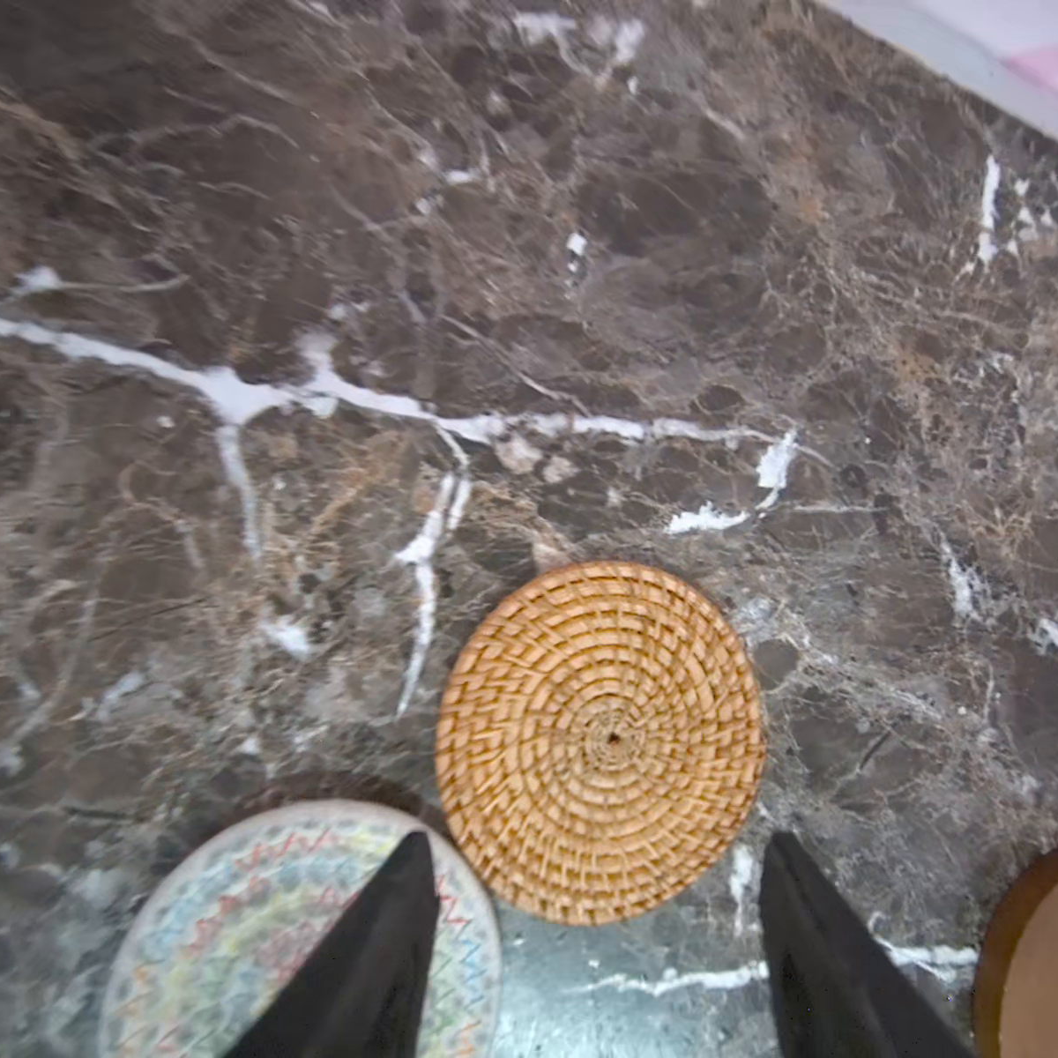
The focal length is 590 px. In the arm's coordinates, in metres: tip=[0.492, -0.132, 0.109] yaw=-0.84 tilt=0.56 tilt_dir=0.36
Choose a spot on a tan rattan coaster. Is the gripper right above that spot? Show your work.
Tan rattan coaster: at (601, 711)
Spot straight below the gripper: (531, 718)
Error right in the picture ≈ 0.023 m
Error up in the picture ≈ 0.001 m
Picture right, in the arm's axes = (cos(yaw), sin(yaw)) = (cos(-0.84), sin(-0.84)) = (0.667, -0.745)
Picture up, in the arm's axes = (-sin(yaw), cos(yaw)) = (0.745, 0.667)
Move = error right × picture right + error up × picture up = 0.023 × (0.667, -0.745) + 0.001 × (0.745, 0.667) = (0.016, -0.016) m
New position = tip + move = (0.492, -0.132) + (0.016, -0.016) = (0.508, -0.148) m
Distance to move = √(0.016² + (-0.016)²) = 0.023 m
Lined up (within 0.02 m)? 0.023 ≥ 0.02, so no
